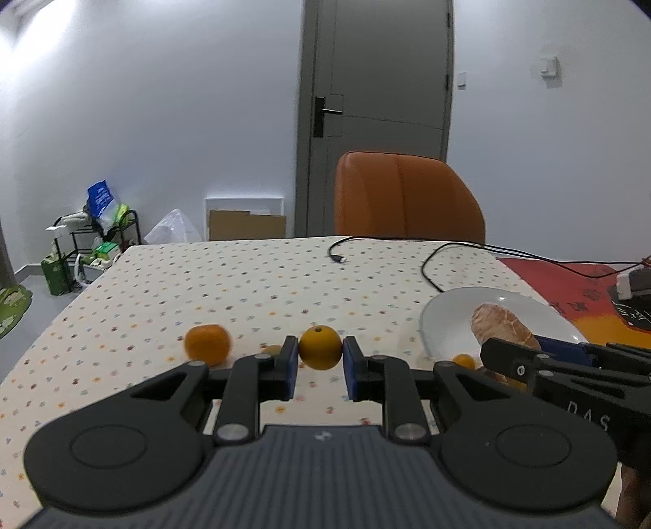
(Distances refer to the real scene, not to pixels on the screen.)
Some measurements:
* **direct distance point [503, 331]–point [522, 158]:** 120.6 centimetres
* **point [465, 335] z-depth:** 29.6 centimetres
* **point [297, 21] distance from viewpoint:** 124.2 centimetres
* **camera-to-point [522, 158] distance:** 99.1 centimetres
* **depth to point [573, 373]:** 9.2 centimetres
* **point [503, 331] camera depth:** 16.3 centimetres
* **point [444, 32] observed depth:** 129.1 centimetres
